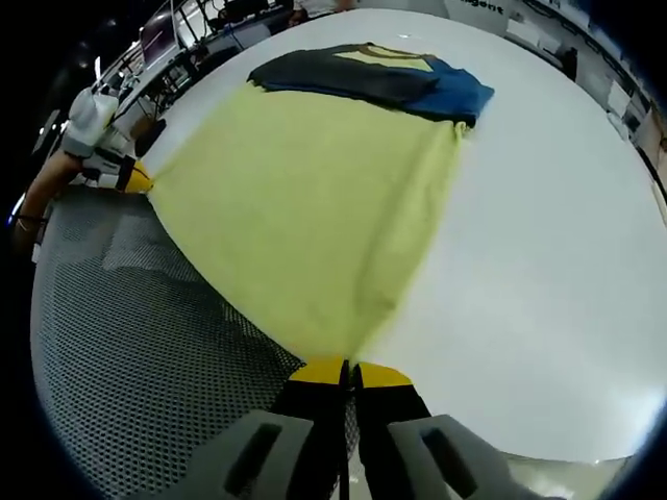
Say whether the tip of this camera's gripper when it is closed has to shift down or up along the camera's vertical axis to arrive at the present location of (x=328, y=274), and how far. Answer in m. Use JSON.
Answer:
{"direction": "up", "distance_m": 0.046}

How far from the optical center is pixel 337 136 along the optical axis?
0.181 metres

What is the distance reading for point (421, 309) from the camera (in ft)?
0.428

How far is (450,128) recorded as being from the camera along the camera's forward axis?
0.550 ft

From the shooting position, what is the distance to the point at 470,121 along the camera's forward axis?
0.525ft

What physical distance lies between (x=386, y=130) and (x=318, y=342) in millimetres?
187

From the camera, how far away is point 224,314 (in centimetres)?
15.1

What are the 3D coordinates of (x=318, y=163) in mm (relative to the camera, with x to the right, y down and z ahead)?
(-23, -84, 174)

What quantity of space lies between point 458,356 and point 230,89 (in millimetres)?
495

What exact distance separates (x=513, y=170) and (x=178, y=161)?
0.403m

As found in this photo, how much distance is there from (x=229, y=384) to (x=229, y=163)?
0.207 m

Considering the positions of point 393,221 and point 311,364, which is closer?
point 311,364

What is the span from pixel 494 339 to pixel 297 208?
17.2cm

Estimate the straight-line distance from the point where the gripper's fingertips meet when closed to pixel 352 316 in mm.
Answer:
23

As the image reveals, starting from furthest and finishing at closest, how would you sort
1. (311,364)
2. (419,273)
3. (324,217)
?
(324,217) > (419,273) > (311,364)

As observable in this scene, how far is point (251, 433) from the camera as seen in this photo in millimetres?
47

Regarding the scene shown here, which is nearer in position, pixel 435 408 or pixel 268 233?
pixel 435 408

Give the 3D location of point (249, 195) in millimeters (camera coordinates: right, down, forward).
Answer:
(-85, -58, 175)

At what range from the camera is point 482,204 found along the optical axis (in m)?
0.144

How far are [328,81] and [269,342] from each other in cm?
29.5

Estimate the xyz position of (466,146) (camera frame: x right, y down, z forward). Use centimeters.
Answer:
(11.2, -10.7, 16.2)

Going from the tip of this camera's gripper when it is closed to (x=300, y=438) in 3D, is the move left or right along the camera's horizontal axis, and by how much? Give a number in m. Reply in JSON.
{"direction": "left", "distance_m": 0.025}

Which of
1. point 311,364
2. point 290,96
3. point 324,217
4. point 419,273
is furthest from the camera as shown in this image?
point 290,96

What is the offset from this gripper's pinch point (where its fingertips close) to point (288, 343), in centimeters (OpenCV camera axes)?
(-4.9, -0.2, 0.6)

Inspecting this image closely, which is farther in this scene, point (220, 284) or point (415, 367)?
point (220, 284)

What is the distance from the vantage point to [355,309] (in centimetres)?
13.6

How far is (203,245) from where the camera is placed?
16.8 centimetres
